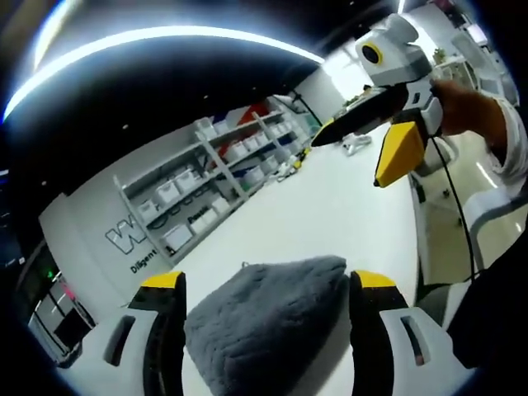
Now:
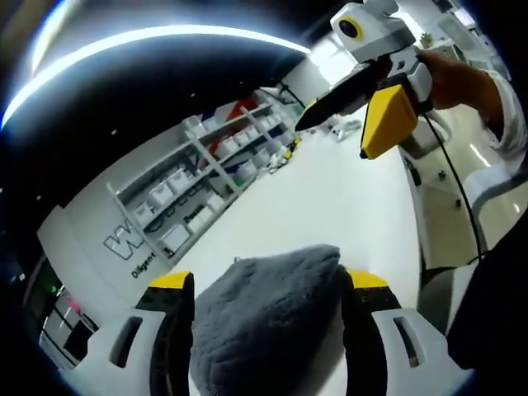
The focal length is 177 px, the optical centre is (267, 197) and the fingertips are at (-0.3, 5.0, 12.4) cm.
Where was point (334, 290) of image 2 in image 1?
[339, 298]
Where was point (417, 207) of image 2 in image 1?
[420, 225]
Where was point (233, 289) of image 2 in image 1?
[244, 292]
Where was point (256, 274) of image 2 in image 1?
[266, 279]
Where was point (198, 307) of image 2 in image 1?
[207, 306]
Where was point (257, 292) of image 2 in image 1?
[268, 295]
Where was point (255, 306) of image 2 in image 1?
[267, 307]
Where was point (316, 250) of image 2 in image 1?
[324, 260]
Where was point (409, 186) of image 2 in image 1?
[413, 205]
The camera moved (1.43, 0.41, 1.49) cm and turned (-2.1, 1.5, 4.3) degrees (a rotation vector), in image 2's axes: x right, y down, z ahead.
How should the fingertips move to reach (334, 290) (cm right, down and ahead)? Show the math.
In image 1: (339, 298)
Lens distortion: too large to triangulate
Depth by eye ≈ 13.0 cm
Right of the camera ≈ 5.8 cm
Down from the camera ≈ 8.1 cm
From the fingertips = (right, down, depth) - fingertips = (5.8, 8.1, 13.0) - (-0.3, 5.0, 12.4) = (6.1, 3.1, 0.6) cm
Would the fingertips close on that exact spot? no
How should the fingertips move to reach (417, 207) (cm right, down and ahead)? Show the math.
In image 1: (420, 225)
Lens distortion: too large to triangulate
Depth by eye ≈ 15.5 cm
Right of the camera ≈ 18.2 cm
Down from the camera ≈ 1.2 cm
From the fingertips = (right, down, depth) - fingertips = (18.2, 1.2, 15.5) - (-0.3, 5.0, 12.4) = (18.5, -3.8, 3.1) cm
Would the fingertips close on that exact spot? no
